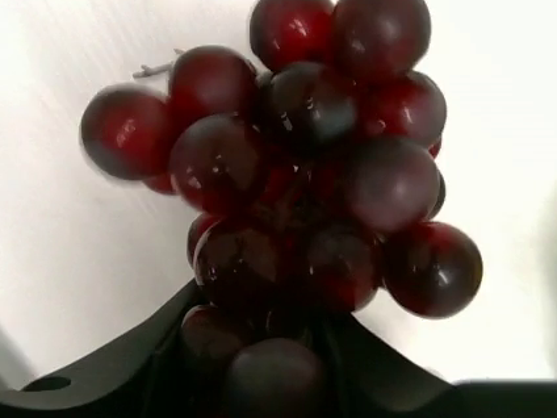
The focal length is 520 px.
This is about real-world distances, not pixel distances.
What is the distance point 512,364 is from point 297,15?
19.3 centimetres

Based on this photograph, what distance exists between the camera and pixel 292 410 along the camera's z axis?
0.08m

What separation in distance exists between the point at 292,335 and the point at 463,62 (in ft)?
0.44

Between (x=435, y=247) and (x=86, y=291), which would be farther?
(x=86, y=291)

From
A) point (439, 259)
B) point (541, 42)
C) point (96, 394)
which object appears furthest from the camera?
point (541, 42)

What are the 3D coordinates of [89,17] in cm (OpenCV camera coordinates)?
(-7.4, -7.5, 20.5)

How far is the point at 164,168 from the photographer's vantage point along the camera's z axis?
115 millimetres

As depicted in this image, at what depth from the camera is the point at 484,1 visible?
0.615ft

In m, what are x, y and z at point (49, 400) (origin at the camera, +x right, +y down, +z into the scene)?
(-0.028, 0.024, 0.062)

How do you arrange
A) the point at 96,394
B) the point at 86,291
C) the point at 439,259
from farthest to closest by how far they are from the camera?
1. the point at 86,291
2. the point at 439,259
3. the point at 96,394

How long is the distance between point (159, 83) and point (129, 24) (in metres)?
0.03

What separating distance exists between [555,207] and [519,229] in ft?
0.05

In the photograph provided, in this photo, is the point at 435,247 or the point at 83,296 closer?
the point at 435,247

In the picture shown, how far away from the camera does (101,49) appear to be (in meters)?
0.21

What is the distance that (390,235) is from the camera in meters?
0.11

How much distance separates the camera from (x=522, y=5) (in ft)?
0.61

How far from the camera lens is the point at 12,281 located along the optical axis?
247 millimetres

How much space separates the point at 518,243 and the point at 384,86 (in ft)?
0.43

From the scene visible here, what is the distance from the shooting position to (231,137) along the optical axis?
10.4 cm

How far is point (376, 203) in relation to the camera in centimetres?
10.5

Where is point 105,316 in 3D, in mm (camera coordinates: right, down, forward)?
(-84, 52, 247)

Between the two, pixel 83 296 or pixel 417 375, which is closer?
pixel 417 375

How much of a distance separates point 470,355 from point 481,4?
14.9cm
